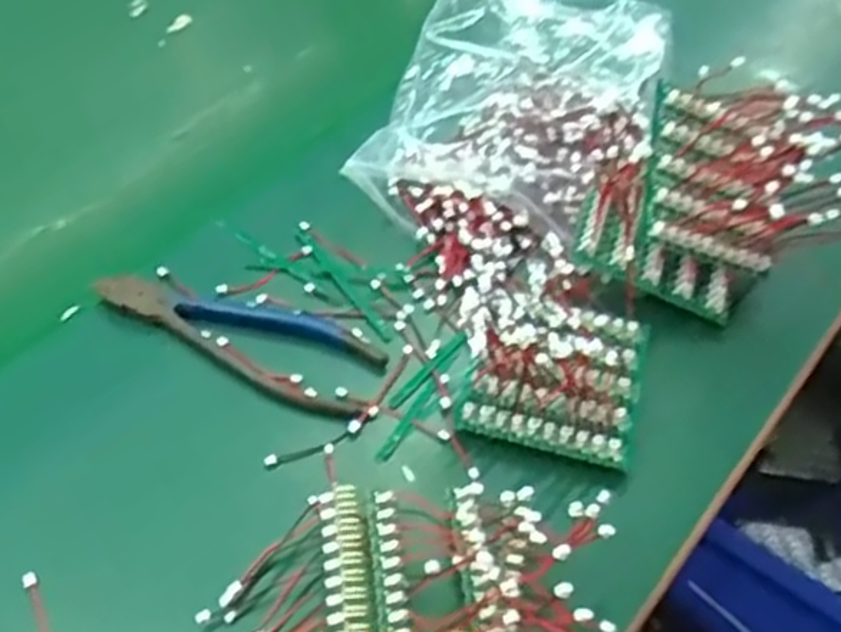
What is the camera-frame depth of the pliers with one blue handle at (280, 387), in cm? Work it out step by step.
Edge pixels: (96, 293), (387, 360)
Actual size across the view ≈ 14.4 cm
Size in pixels = √((387 − 96)² + (360 − 293)²) = 299 px
Focal length ≈ 970 px
Distance from the camera = focal length × actual size / size in pixels = 970 × 14.4 / 299 = 46.7 cm
